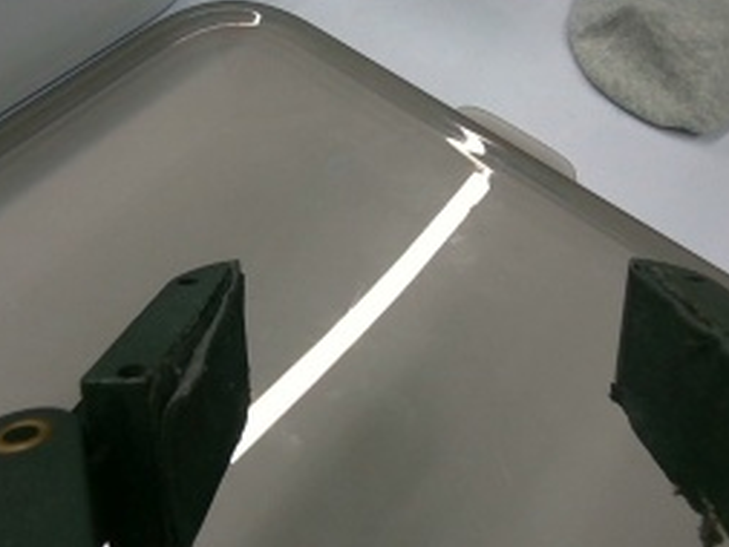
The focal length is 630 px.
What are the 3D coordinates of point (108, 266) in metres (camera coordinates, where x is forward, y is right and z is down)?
(0.168, -0.068, -0.002)

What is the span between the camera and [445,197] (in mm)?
182

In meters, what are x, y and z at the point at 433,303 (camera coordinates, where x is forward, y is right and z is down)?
(0.165, 0.018, 0.008)

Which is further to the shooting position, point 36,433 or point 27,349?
point 27,349

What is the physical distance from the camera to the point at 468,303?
0.165m

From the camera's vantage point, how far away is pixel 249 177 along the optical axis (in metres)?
0.184

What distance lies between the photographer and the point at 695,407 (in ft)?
0.257

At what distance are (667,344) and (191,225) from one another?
0.129m

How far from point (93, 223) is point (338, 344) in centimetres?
7.7

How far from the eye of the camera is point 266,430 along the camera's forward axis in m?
0.148

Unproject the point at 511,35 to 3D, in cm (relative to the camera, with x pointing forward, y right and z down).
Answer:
(21.9, 5.3, -8.5)

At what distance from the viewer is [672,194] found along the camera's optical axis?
0.186 m

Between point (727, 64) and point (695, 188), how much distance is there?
0.177ft

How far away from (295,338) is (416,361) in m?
0.031

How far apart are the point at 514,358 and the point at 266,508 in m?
0.069

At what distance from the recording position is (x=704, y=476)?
7.7cm

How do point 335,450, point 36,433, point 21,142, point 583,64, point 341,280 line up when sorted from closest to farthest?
point 36,433 → point 335,450 → point 341,280 → point 21,142 → point 583,64

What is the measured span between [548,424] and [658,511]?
3.0 cm

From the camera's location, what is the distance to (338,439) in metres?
0.147

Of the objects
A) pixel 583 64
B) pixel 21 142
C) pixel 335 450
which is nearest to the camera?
pixel 335 450

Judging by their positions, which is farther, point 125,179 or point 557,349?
point 125,179

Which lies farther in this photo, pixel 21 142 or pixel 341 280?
pixel 21 142

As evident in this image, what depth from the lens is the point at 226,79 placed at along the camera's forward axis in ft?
0.668
